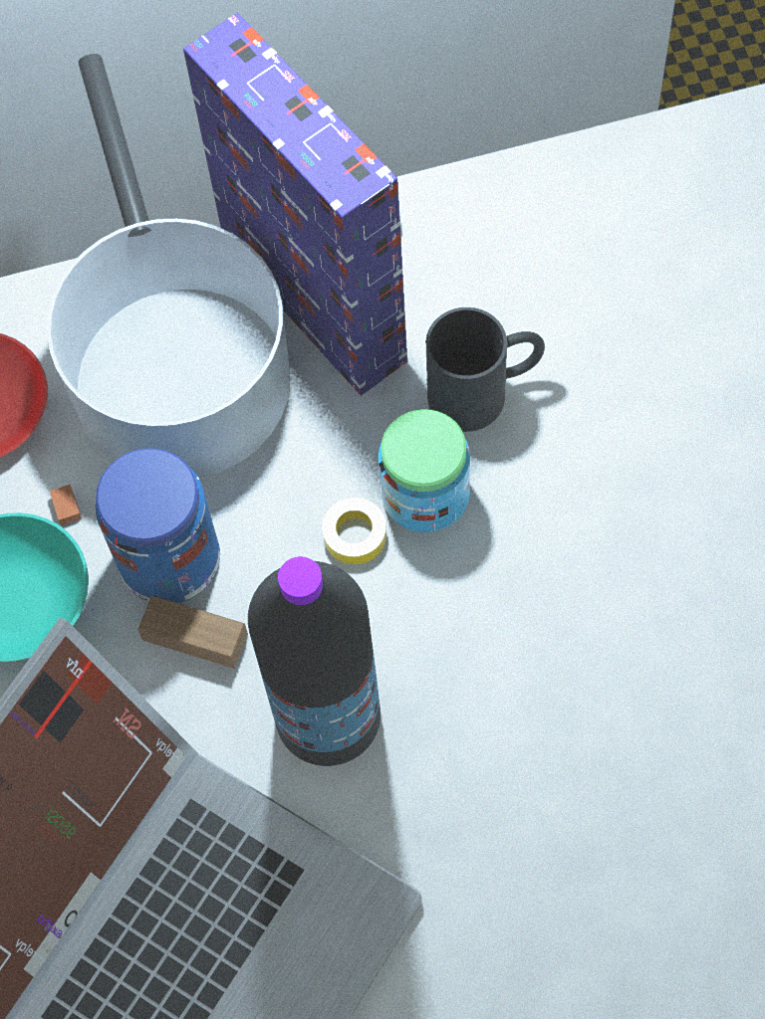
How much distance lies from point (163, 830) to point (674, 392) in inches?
23.18

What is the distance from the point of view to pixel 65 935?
5.116 ft

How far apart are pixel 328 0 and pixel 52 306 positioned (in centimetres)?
54.8

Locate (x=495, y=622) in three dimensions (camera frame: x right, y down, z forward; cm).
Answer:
(9.6, 9.6, 167.1)

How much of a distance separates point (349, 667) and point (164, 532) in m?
0.220

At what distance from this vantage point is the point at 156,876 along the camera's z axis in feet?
5.185

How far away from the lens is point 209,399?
176.2 cm

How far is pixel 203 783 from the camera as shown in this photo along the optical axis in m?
1.611

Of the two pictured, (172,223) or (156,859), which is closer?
(156,859)

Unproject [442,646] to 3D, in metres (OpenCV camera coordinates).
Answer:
(0.051, 0.115, 1.664)

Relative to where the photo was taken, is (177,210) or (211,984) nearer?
(211,984)

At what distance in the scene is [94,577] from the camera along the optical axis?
1701 millimetres

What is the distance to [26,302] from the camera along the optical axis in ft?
5.951

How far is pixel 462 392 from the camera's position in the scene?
1675 mm

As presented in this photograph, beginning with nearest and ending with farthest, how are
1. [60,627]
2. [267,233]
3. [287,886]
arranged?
[60,627], [287,886], [267,233]

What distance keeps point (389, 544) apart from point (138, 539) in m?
0.243

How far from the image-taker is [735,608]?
5.471 feet
